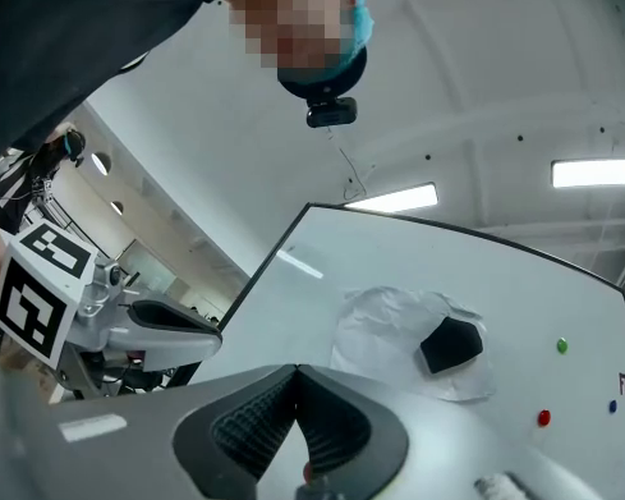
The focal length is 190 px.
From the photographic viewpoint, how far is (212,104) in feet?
7.22

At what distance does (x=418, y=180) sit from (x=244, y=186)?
2608 millimetres

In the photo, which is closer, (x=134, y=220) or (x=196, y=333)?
(x=196, y=333)

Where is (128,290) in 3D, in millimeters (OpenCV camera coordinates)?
(-183, 37, 142)

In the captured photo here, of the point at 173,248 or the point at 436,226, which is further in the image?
the point at 173,248

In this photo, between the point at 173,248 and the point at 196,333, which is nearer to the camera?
the point at 196,333

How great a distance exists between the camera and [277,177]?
296.1 cm

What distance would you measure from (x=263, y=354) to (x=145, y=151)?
3196 mm

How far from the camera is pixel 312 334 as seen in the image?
1.148 ft

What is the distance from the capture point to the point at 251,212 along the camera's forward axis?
3411mm

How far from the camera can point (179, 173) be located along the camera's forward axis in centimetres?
246.7

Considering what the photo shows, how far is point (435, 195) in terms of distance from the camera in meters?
1.47

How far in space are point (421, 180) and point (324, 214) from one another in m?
2.23

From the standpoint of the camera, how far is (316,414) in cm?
7.8

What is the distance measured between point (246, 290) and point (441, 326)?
0.42 m

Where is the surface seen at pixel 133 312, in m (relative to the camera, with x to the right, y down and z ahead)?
(-0.156, 0.051, 0.124)

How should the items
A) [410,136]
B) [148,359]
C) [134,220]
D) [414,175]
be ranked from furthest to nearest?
[134,220], [414,175], [410,136], [148,359]

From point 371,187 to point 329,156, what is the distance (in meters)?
0.70

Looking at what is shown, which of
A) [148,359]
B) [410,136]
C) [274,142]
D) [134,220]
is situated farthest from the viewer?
[134,220]

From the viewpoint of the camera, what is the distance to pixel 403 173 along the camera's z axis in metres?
2.27

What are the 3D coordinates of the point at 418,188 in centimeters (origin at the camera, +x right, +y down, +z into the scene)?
(88.5, -52.3, 150.8)

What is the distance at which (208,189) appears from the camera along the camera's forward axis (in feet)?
9.31

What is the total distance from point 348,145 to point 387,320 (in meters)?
2.46
